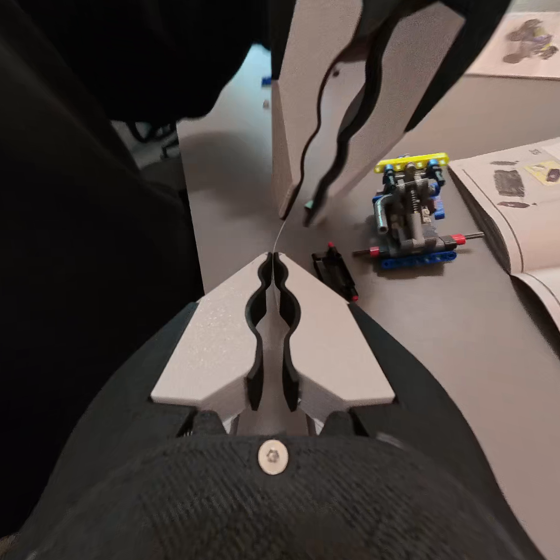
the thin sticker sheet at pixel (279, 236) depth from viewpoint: 0.286 meters
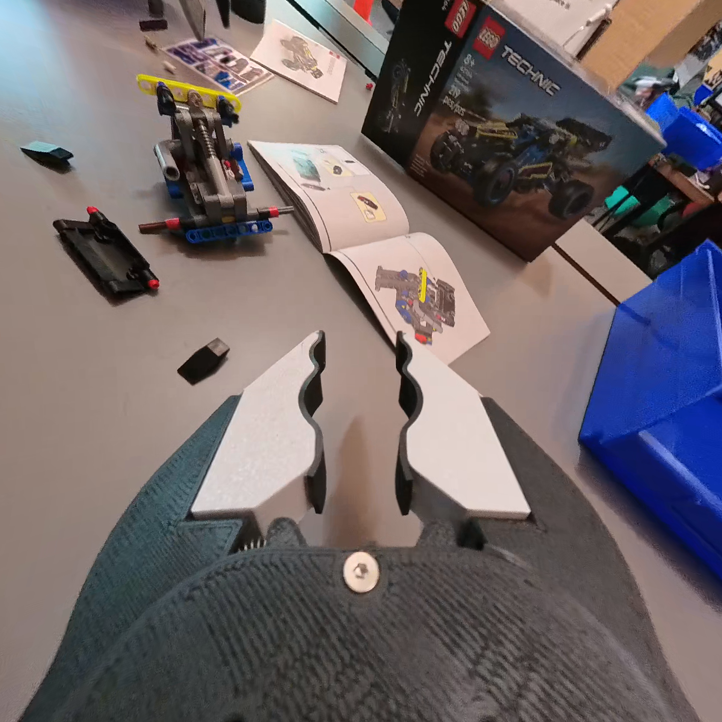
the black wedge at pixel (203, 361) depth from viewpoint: 0.168 meters
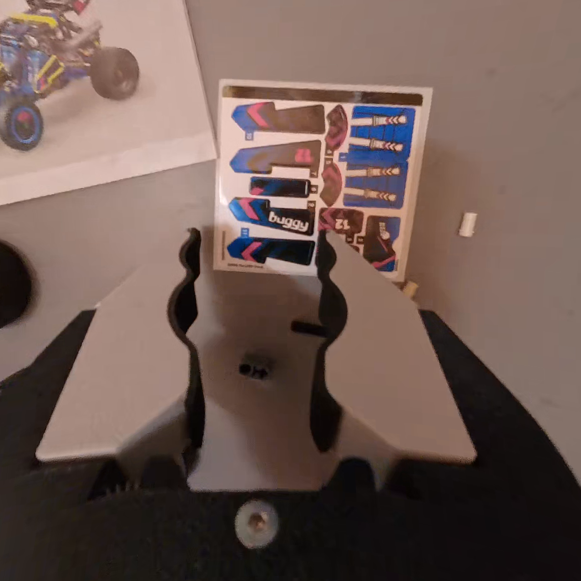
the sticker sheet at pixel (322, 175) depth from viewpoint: 0.154 meters
